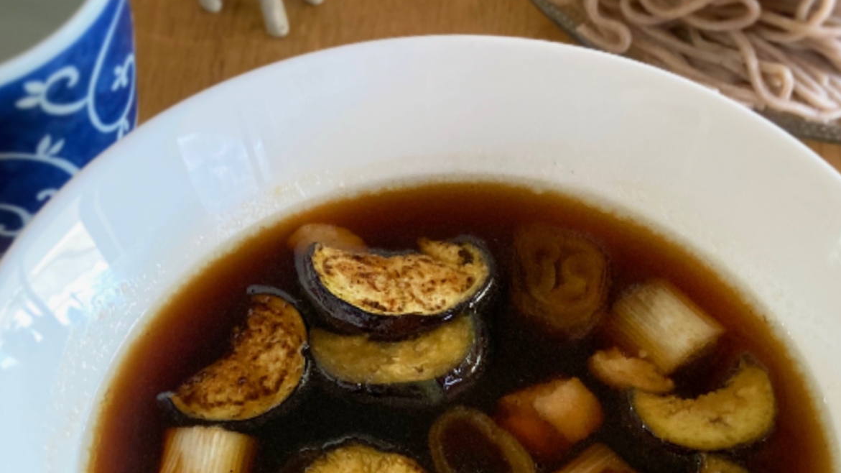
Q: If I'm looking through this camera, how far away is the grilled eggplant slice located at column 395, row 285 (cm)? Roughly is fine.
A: around 34 cm
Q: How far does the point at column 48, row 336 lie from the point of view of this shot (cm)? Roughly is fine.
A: around 31 cm
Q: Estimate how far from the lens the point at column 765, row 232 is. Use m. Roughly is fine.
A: around 0.34 m
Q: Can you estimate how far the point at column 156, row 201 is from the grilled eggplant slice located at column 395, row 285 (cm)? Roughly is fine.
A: around 6 cm
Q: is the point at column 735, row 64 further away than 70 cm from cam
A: no
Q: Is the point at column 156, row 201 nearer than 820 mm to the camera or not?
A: yes
